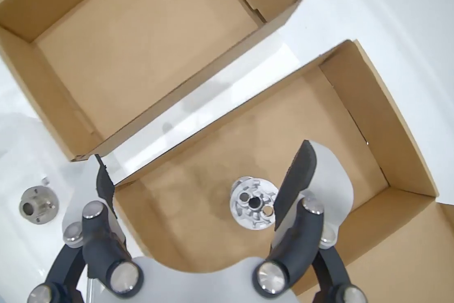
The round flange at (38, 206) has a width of 5 centimetres.
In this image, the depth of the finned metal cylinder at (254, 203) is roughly 23 centimetres.
